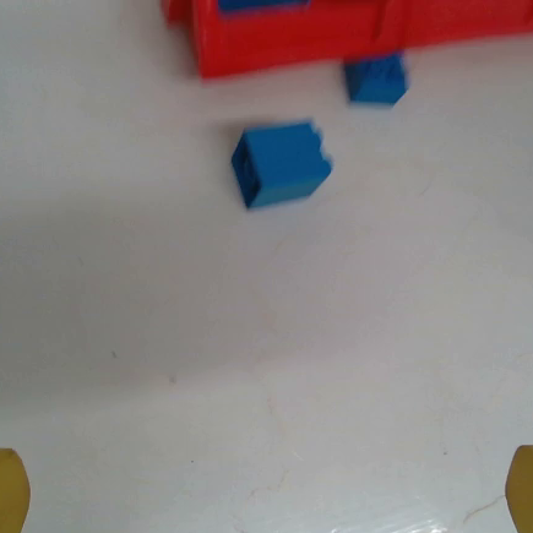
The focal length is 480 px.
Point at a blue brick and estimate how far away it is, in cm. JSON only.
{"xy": [279, 166], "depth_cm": 23.7}
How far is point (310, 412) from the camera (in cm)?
24.8
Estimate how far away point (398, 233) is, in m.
0.285
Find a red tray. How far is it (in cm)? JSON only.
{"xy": [324, 30], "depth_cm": 25.3}
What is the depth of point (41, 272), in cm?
22.6
